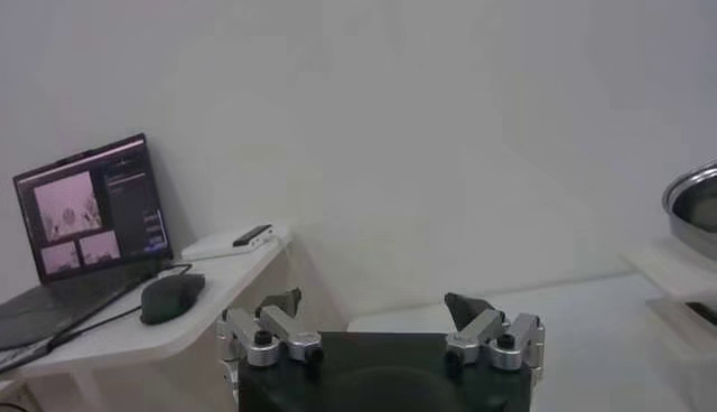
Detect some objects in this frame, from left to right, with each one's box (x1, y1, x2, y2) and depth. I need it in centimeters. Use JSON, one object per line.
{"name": "black laptop", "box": [0, 134, 173, 350], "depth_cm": 74.5}
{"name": "black computer mouse", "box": [140, 274, 205, 325], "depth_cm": 44.6}
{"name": "white box", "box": [181, 225, 278, 262], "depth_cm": 65.6}
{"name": "small black device", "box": [232, 224, 272, 247], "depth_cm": 62.4}
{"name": "white box", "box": [648, 299, 717, 412], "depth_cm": 28.5}

